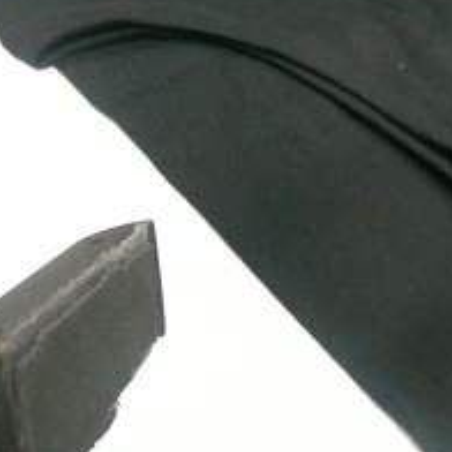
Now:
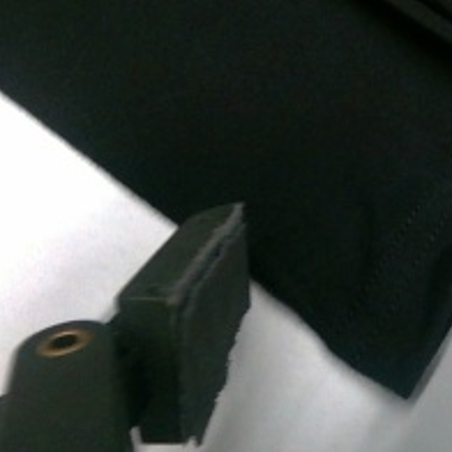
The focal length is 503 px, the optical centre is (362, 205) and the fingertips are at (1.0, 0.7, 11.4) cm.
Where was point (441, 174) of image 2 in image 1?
out of view
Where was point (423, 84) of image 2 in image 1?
out of view
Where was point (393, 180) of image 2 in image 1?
out of view
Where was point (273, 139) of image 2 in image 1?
[409, 309]
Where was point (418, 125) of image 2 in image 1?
out of view
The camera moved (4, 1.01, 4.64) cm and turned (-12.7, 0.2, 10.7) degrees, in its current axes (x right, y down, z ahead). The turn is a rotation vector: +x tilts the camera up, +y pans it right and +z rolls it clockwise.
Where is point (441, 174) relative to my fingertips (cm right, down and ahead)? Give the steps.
Same point in image 1: out of view, so can't triangulate
Estimated depth ≈ 11.9 cm
Right of the camera = (x − centre x) × depth ÷ focal length = (441 − 362) × 11.9 ÷ 503 = 1.9 cm
Down from the camera = (y − centre y) × depth ÷ focal length = (174 − 205) × 11.9 ÷ 503 = -0.7 cm
Offset = (right, down, depth) − fingertips = (1.9, -0.7, 11.9) − (1.0, 0.7, 11.4) = (0.9, -1.4, 0.5) cm
Between the fingers? maybe
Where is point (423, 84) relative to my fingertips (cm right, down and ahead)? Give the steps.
Same point in image 1: out of view, so can't triangulate
Estimated depth ≈ 13.2 cm
Right of the camera = (x − centre x) × depth ÷ focal length = (423 − 362) × 13.2 ÷ 503 = 1.6 cm
Down from the camera = (y − centre y) × depth ÷ focal length = (84 − 205) × 13.2 ÷ 503 = -3.2 cm
Offset = (right, down, depth) − fingertips = (1.6, -3.2, 13.2) − (1.0, 0.7, 11.4) = (0.6, -3.9, 1.8) cm
Between the fingers? no
